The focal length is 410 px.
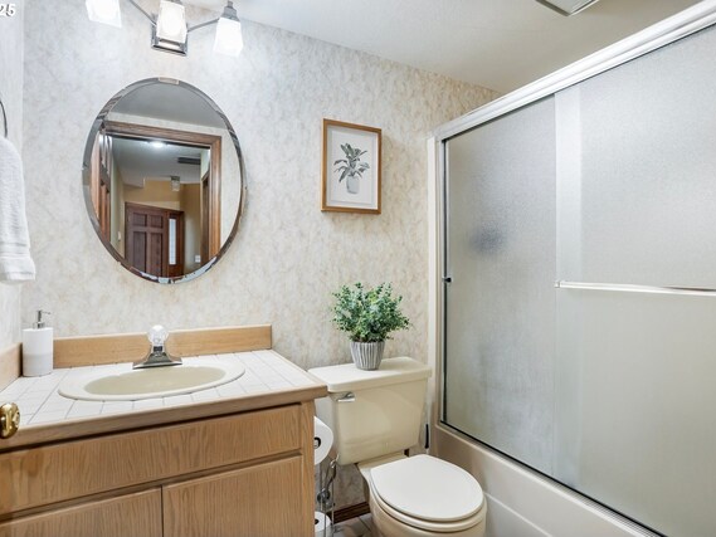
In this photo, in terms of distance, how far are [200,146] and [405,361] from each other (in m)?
1.31

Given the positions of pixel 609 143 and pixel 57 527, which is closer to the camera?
pixel 57 527

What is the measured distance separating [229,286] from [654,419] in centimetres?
156

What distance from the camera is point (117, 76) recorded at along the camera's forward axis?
5.03 feet

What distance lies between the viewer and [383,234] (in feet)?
6.88

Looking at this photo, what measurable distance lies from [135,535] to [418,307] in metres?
1.54

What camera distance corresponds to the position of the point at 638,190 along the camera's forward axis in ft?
4.13

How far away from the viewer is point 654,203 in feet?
3.99

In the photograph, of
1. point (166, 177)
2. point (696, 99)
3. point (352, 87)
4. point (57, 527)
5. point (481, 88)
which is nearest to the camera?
point (57, 527)

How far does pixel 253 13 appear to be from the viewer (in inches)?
67.0

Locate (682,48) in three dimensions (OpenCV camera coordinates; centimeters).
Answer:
(92, -62, 115)

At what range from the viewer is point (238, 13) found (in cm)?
171

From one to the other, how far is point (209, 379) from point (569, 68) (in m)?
1.70

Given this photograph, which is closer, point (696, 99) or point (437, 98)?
point (696, 99)

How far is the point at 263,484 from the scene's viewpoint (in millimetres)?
1169

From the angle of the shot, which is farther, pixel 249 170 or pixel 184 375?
pixel 249 170

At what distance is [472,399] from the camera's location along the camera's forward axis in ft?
6.35

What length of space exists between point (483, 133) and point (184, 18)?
1.30m

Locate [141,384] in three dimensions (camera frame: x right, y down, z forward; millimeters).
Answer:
(-753, 403, 1433)

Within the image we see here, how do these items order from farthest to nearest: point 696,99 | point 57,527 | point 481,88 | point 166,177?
point 481,88 > point 166,177 > point 696,99 > point 57,527

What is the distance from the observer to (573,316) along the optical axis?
146cm

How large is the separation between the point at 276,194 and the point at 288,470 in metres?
1.12

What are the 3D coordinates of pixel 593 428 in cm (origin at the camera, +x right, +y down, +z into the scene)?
(81, 55, 141)
